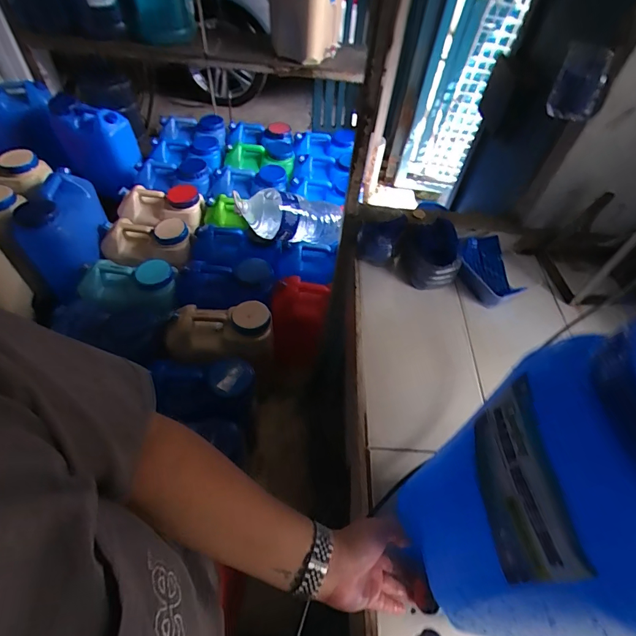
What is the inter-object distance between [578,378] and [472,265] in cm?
63.8

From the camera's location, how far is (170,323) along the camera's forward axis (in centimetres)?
119.3

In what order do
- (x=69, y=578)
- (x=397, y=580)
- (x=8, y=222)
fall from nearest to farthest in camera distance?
1. (x=69, y=578)
2. (x=397, y=580)
3. (x=8, y=222)

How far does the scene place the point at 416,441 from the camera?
59.0cm

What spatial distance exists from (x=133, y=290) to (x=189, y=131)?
1113 millimetres

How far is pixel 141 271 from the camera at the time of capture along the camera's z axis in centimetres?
131.3

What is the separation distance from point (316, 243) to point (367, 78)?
867 millimetres

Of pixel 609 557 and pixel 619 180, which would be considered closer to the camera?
pixel 609 557

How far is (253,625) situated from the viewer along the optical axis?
3.092 feet

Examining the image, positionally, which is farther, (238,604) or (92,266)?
(92,266)

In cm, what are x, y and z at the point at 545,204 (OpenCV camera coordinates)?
(45.7, -22.9, 76.7)

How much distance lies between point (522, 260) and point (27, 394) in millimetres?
883

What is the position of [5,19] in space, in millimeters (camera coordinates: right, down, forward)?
(-1517, -1446, 1850)

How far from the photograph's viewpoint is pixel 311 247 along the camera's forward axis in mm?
1449

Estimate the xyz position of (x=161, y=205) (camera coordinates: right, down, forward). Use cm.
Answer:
(-63.2, -45.4, 153.8)

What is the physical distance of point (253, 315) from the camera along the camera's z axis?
1195mm

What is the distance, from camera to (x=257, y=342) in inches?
46.82

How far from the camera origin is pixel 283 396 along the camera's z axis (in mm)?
1428

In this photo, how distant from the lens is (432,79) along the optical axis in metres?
1.84

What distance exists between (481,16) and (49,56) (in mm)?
2167

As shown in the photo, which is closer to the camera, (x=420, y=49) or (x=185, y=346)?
(x=185, y=346)

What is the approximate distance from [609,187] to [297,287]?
845mm

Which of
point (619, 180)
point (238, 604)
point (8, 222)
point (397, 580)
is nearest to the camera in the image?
point (397, 580)
